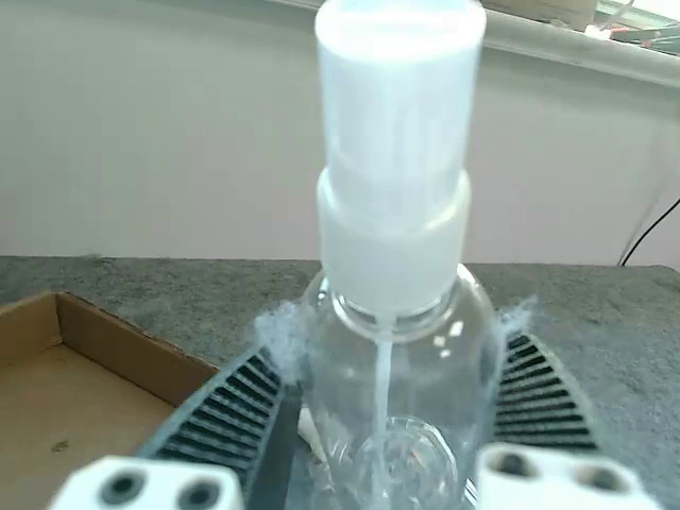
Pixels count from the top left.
Tell me if the point at column 398, row 44 is nearer to the camera than 40 mm. True or false?
false

What depth would a depth sensor at the camera report for the point at column 15, row 494 in mm?
232

1400 mm — is the point at column 633, row 238 closer than that to the camera? True or false?
true

